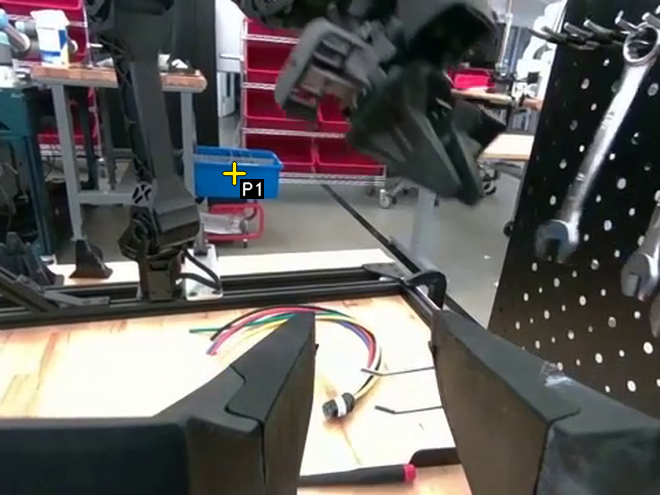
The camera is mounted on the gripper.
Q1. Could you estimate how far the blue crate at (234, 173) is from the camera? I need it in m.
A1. 2.54

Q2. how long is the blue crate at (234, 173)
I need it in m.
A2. 0.48

